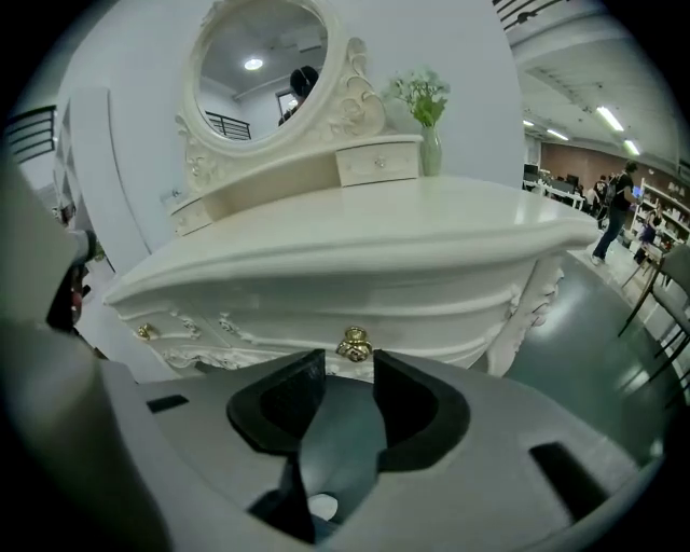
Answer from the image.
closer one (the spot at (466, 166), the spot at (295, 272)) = the spot at (295, 272)
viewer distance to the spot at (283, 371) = 7.1 cm
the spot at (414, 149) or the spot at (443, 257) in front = the spot at (443, 257)
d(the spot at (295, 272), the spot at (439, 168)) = 45.7 cm
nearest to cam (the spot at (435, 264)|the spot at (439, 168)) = the spot at (435, 264)
